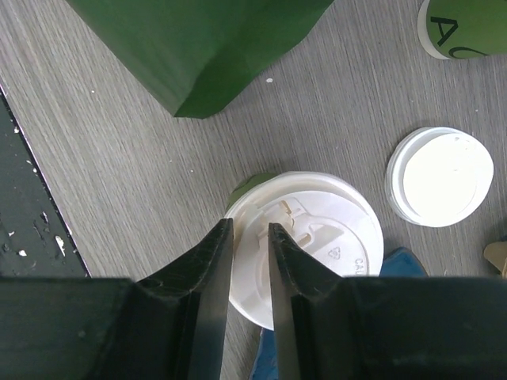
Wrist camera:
The white lid at (439, 177) width?
=> 9.0 centimetres
Of the two, the green cup at (458, 29) and the white lid at (439, 177), which is closest to the camera?
=> The green cup
how far is it the green cup at (458, 29) to the white lid at (439, 177)
=> 11.5 centimetres
